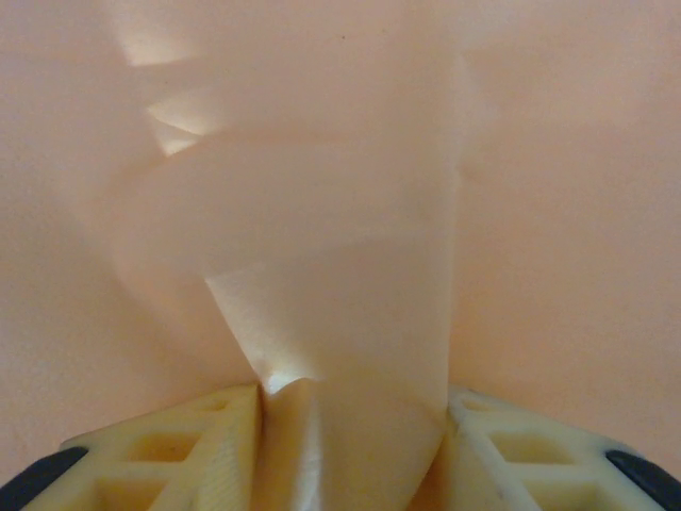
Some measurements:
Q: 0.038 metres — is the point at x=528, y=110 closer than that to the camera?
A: no
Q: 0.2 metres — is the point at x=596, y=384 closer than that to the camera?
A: yes
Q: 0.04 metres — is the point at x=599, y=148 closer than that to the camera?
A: no
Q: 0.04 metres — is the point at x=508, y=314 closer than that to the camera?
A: no
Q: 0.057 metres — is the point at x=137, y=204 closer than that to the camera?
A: no
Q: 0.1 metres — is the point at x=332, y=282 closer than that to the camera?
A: yes
